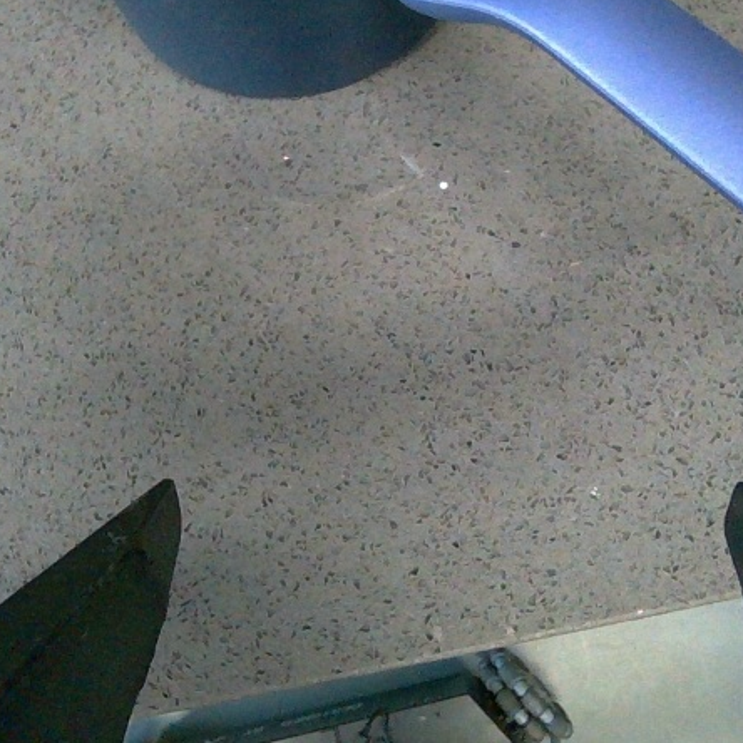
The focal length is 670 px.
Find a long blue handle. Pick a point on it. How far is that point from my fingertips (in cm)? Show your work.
Where the fingertips would meet: pixel (436, 499), depth ≈ 10.0 cm
Long blue handle: pixel (715, 107), depth ≈ 16.1 cm
Forward = object depth − fingertip depth = 16.1 − 10.0 = 6.1 cm
Right of the fingertips ≈ 7.3 cm
Down from the fingertips ≈ -8.1 cm
Straight-line distance = √(forward² + right² + down²) = √(6.1² + 7.3² + (-8.1)²) = 12.5 cm
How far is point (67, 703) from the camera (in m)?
0.072
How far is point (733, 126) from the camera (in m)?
0.159
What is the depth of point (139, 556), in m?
0.085
